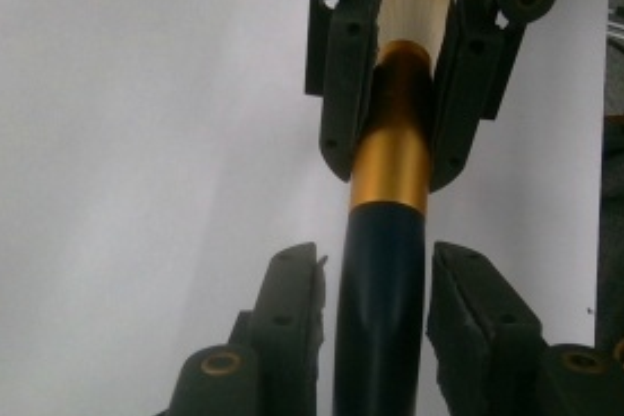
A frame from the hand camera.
Width across the gold ferrule, please.
Answer:
12 millimetres
Estimate the camera's range to the gold ferrule.
Answer:
93 millimetres
